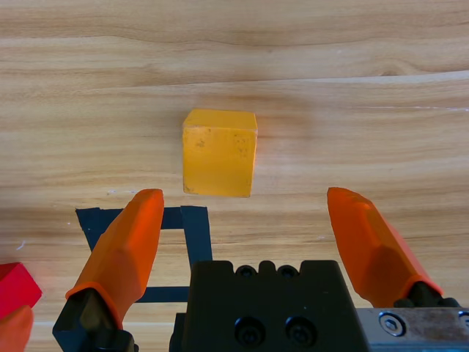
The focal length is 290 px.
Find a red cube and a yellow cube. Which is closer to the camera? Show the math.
Red cube: at (20, 291), depth: about 24.1 cm
Yellow cube: at (218, 138), depth: about 14.9 cm
Depths: 14.9 < 24.1
Answer: yellow cube
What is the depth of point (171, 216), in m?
0.219
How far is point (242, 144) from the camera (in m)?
0.150
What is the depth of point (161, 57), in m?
0.168
